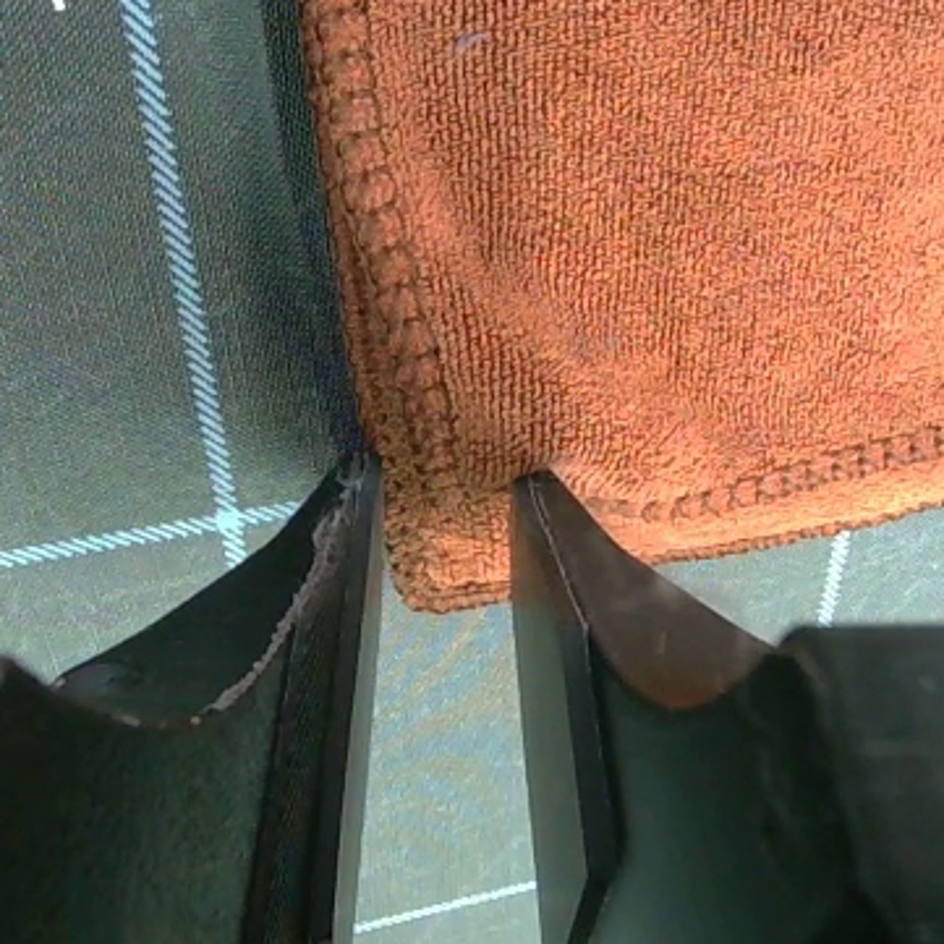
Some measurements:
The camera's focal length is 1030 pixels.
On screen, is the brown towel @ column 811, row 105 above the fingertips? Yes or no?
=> Yes
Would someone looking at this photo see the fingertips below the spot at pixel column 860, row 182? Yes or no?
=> Yes
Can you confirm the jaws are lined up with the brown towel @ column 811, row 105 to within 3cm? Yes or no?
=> No
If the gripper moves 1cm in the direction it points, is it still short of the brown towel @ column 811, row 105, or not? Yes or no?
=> Yes
